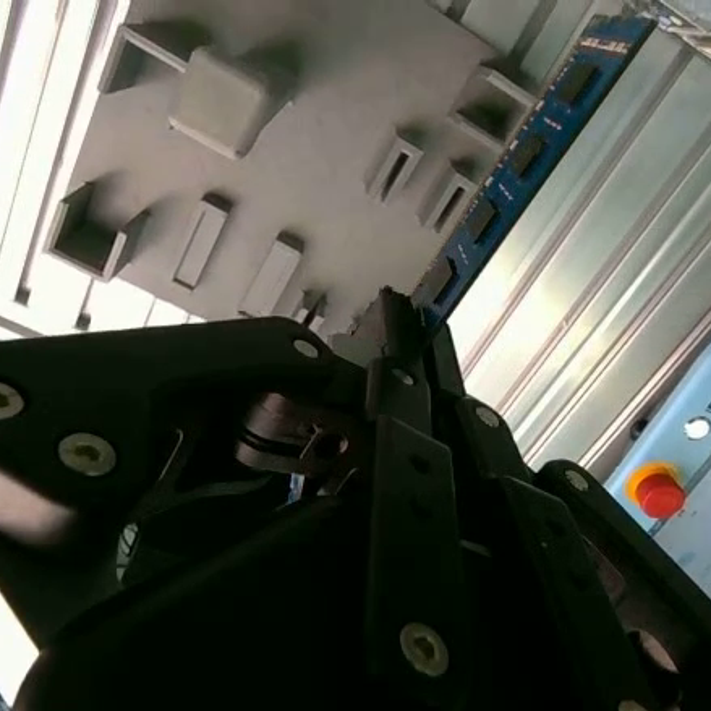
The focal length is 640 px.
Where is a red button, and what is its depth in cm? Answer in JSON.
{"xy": [659, 494], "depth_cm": 41.3}
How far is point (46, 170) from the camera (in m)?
0.366
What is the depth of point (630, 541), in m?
0.112
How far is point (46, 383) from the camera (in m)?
0.082
